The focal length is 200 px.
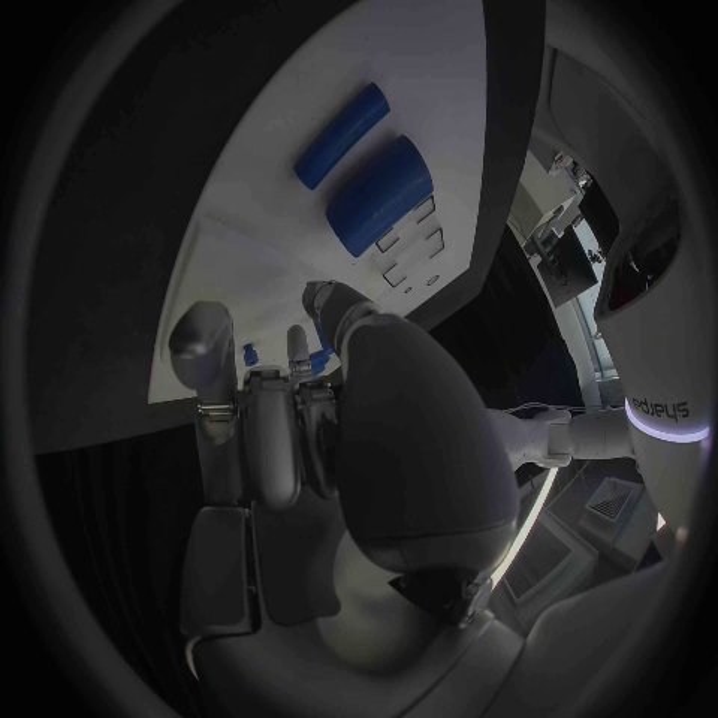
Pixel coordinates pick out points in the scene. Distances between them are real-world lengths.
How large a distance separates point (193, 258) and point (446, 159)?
18.2 cm

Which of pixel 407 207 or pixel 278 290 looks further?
pixel 278 290

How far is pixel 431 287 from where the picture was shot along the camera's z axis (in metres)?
0.340

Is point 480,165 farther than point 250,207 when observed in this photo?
Yes

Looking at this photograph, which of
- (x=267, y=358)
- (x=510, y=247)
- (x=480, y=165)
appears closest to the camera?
(x=480, y=165)

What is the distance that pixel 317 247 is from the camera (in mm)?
145

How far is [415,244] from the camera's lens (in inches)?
6.78

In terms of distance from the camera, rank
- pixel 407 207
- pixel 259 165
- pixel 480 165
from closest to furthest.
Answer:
pixel 259 165
pixel 407 207
pixel 480 165

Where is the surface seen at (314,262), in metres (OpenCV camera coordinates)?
(-0.033, -0.064, 0.157)

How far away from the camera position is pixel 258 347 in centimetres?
19.4

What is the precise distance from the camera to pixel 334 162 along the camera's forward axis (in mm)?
80

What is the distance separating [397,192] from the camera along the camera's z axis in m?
0.096

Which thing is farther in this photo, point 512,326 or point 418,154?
point 512,326

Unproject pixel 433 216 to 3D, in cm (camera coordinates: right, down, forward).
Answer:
(6.8, -9.9, 15.0)

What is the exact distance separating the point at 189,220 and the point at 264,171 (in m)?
0.051

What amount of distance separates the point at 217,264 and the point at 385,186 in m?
0.103

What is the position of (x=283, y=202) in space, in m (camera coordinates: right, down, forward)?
(-0.042, -0.074, 0.101)

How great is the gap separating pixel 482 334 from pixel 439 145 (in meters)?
1.282

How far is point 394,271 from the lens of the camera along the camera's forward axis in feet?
0.630

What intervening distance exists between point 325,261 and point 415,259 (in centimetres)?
9.3

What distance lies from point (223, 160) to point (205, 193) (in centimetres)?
1.8

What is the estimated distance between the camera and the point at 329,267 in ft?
0.565

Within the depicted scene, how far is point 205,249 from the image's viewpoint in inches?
3.34
